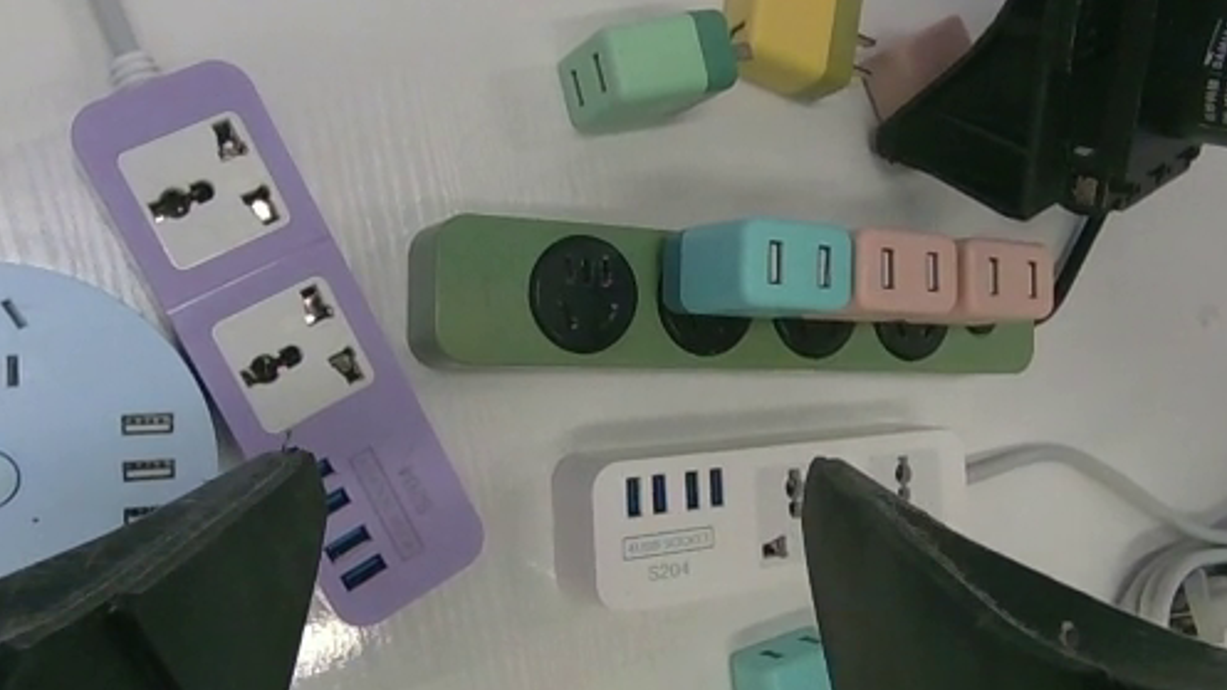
Which of the two, the teal plug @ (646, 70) or the purple power strip @ (241, 260), is longer in real life? the purple power strip
Does the purple power strip @ (241, 260) need to move down or up in the image so that it reaches the teal plug? up
Which direction, right or left, would a robot push the white power strip @ (664, 528) to get it to the purple power strip @ (241, 260)? left
On the image's horizontal axis, does the purple power strip @ (241, 260) fall left or right of the teal plug? left
For reaching the white power strip @ (664, 528), does the teal plug go up or down in the picture? down
